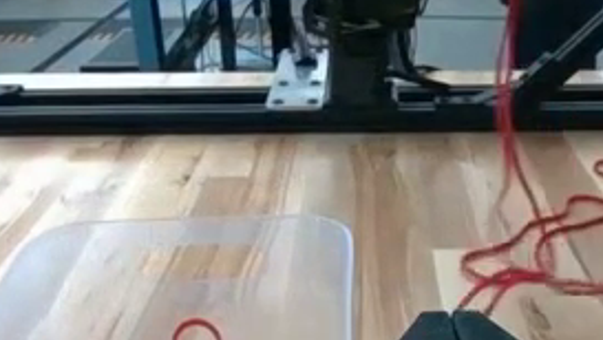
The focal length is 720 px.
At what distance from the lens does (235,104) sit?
66.9 centimetres

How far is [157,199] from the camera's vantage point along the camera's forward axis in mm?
534

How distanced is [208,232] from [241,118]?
18.4 cm

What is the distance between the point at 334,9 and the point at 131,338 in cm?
33.4

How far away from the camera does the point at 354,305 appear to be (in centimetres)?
39.8

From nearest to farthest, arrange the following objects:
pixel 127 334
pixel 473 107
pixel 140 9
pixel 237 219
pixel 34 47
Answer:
pixel 127 334, pixel 237 219, pixel 473 107, pixel 140 9, pixel 34 47

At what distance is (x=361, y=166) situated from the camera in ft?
1.870

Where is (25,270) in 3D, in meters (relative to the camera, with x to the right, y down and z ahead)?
(-0.166, 0.062, 0.454)

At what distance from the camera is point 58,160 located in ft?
2.005

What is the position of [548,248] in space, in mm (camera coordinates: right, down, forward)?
(157, 50, 439)

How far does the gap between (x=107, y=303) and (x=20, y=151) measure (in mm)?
262

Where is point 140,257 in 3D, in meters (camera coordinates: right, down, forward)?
(-0.100, 0.055, 0.461)

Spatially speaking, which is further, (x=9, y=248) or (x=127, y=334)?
(x=9, y=248)

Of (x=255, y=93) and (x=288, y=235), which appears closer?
(x=288, y=235)

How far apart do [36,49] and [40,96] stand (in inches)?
140.65

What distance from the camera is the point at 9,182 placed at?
57.4cm

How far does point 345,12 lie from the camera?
0.592 m

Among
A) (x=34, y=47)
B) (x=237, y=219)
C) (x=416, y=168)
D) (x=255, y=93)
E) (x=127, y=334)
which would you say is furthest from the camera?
(x=34, y=47)

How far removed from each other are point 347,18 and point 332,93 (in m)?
0.070

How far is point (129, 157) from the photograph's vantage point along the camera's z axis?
0.610 m

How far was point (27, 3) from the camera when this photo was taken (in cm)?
504.4

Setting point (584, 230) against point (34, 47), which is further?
point (34, 47)

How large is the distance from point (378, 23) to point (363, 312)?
0.949ft
